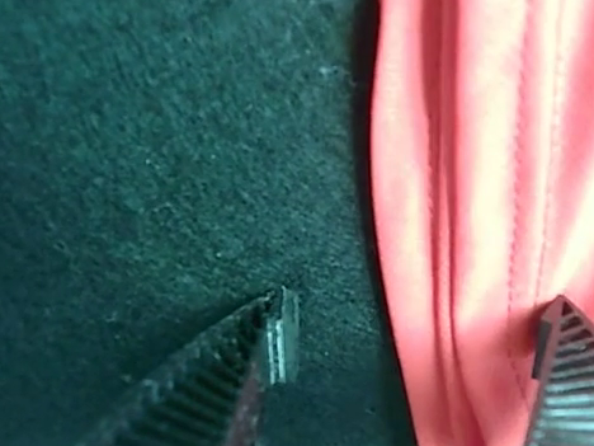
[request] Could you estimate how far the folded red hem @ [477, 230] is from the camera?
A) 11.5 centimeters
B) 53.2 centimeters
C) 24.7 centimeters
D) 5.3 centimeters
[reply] A
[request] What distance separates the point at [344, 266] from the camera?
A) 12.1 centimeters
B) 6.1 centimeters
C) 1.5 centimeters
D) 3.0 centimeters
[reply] A
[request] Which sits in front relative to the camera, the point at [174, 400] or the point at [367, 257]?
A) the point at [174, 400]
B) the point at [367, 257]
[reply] A
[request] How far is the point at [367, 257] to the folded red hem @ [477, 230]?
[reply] 2.3 centimeters
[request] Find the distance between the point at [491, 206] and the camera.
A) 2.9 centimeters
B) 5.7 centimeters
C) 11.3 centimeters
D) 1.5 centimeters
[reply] C
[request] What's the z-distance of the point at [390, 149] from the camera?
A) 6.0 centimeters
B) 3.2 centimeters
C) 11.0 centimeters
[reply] C
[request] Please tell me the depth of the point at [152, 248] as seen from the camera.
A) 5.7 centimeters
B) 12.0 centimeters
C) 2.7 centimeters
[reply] B
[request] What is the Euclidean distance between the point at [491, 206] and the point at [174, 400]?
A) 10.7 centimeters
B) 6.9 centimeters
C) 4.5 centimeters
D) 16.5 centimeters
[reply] B
